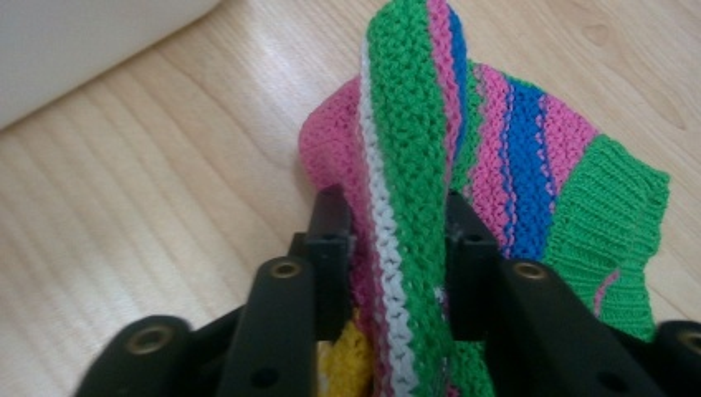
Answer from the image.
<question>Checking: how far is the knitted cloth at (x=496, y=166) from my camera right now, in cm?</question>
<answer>9.4 centimeters</answer>
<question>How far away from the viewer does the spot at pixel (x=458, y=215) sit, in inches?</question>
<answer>3.1 inches</answer>
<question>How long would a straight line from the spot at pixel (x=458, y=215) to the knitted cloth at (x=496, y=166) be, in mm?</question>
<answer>24 millimeters</answer>
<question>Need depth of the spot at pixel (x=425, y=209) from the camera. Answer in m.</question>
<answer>0.073 meters</answer>
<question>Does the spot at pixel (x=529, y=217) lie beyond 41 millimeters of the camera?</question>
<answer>yes</answer>
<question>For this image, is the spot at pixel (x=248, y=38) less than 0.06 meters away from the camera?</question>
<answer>no</answer>
